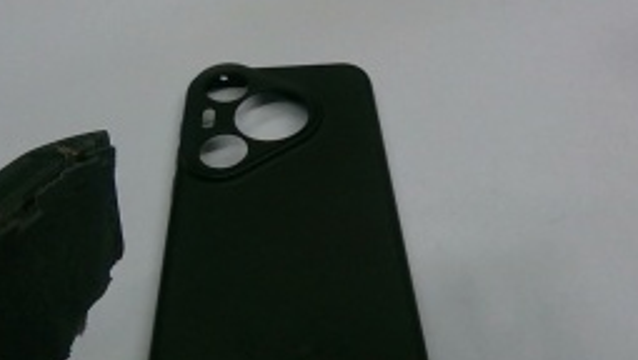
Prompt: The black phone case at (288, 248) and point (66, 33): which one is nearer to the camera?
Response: black phone case at (288, 248)

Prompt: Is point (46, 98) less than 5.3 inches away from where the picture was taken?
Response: no

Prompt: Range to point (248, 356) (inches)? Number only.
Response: 6.1

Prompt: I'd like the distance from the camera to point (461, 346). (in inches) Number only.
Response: 6.5

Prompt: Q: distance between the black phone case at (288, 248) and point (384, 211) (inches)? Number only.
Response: 1.4

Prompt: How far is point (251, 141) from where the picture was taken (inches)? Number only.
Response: 8.1

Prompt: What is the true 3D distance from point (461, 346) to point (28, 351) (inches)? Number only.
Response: 5.0

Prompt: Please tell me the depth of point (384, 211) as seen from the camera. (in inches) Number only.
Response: 7.3

